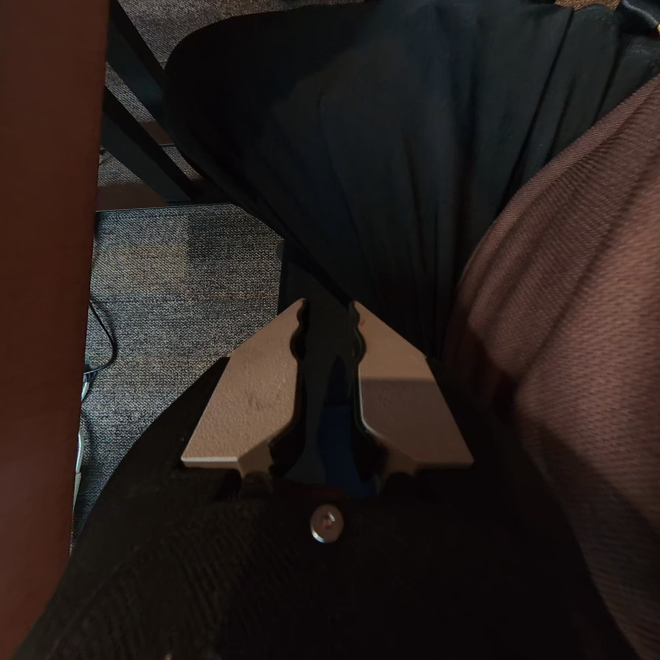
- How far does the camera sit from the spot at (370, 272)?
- Its depth is about 17.5 centimeters.
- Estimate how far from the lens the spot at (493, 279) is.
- Somewhere near 14.8 centimeters.
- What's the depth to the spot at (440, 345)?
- Estimated at 18.3 centimeters.
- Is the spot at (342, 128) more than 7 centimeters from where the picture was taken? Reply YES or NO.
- YES
